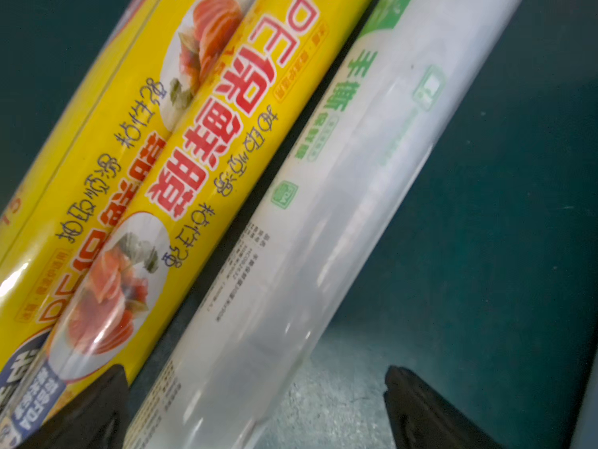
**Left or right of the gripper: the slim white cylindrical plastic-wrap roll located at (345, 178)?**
right

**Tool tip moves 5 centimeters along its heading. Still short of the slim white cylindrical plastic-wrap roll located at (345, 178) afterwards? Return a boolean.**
false

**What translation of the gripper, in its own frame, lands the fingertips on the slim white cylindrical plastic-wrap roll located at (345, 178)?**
right by 2.9 centimeters; up by 6.1 centimeters; forward by 2.8 centimeters

